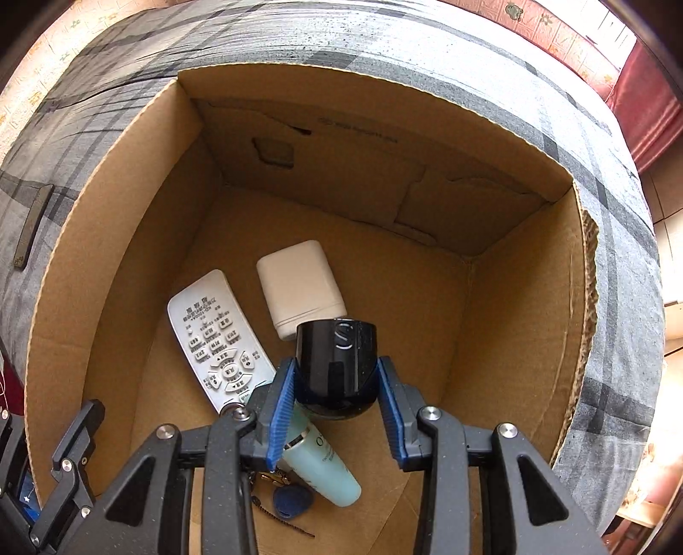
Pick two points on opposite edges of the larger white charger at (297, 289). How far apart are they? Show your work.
True size ≈ 4.1 cm
Edge pixels: (267, 302), (333, 275)
Apparent size = √((333 - 267)² + (302 - 275)²) = 71 px
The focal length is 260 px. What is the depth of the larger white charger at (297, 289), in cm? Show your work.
Distance from the camera = focal length · true size / apparent size = 260 · 4.1 / 71 = 15.0 cm
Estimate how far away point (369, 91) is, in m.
0.085
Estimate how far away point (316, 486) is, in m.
0.116
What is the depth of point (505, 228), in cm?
13.2
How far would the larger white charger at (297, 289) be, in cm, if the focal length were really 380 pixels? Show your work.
Distance from the camera = focal length · true size / apparent size = 380 · 4.1 / 71 = 21.9 cm
